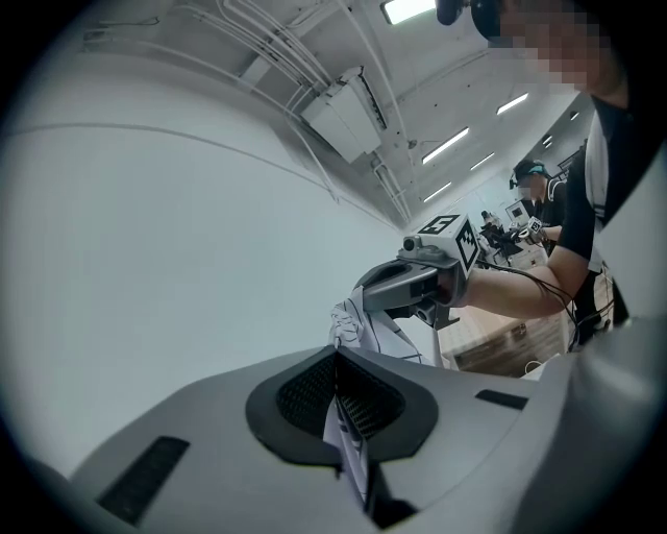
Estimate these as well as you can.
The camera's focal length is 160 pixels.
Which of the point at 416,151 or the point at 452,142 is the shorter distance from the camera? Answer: the point at 452,142
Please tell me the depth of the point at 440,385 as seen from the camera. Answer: 52 millimeters
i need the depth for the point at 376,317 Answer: 170 millimeters
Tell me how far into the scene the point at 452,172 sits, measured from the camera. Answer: 4118 millimeters
